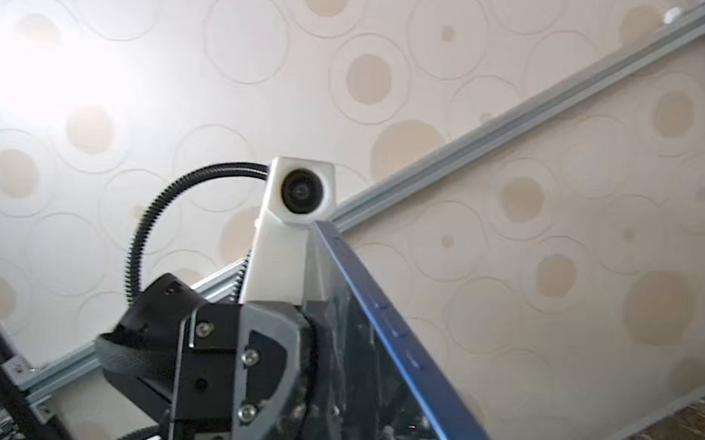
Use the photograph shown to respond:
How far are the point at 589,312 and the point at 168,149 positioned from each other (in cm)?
59.9

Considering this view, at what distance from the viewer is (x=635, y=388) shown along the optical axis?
2.294ft

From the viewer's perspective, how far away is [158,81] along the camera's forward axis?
2.124 ft

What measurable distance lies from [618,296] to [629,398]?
0.145 m

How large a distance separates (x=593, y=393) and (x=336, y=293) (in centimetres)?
68.5

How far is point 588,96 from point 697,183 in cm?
19.2

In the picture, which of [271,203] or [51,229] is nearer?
[271,203]

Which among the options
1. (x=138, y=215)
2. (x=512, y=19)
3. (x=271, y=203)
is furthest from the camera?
(x=138, y=215)

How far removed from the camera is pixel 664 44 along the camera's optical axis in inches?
23.41

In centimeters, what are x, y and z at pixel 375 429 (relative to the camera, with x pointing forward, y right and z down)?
(10.7, 0.5, 4.1)

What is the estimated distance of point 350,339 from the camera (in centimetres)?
13.1

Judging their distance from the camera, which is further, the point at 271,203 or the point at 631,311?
the point at 631,311

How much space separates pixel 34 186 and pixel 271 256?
21.70 inches

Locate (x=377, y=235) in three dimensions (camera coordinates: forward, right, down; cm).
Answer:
(67.1, 3.7, 1.9)

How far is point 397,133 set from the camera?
0.648 m

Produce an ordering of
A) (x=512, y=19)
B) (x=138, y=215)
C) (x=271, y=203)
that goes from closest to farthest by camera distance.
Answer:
(x=271, y=203)
(x=512, y=19)
(x=138, y=215)

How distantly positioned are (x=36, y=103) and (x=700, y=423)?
0.902m

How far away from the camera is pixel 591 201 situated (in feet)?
2.150

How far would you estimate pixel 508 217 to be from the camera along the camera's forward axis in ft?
2.174

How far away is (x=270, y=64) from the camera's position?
0.639m

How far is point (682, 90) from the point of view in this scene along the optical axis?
62.7 cm

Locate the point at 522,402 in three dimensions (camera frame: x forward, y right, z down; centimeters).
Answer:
(70.7, 24.5, 24.3)
